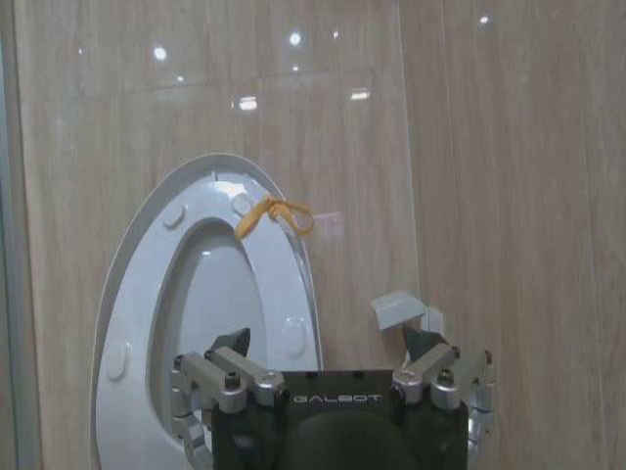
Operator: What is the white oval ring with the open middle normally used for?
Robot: It is a toilet seat, used for sitting on when using the toilet.
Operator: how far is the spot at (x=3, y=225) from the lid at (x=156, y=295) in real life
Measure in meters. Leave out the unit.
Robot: 0.601
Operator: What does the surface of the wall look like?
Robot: It is glossy and beige-brown with a streaky grain, and it shows bright reflections of lights.
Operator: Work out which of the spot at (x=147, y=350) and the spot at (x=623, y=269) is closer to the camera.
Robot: spot at (x=623, y=269)
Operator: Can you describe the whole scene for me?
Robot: A robot gripper is in front of a white toilet with its seat and lid raised, and a yellow-orange loop is tied to the seat. Behind it is a shiny beige-brown wall, with a small white object to the right of the toilet.
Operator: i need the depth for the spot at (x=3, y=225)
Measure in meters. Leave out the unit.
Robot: 0.810
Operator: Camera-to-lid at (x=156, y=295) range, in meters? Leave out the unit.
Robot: 0.542
